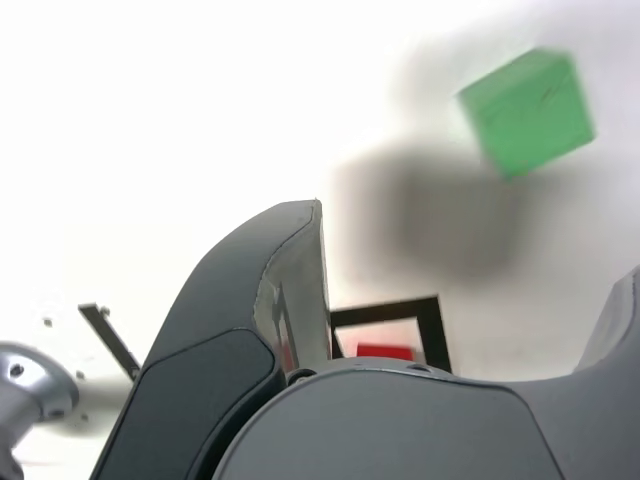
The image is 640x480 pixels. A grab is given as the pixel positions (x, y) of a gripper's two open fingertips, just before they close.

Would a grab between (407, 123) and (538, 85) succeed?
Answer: No

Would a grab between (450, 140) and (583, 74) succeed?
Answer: Yes

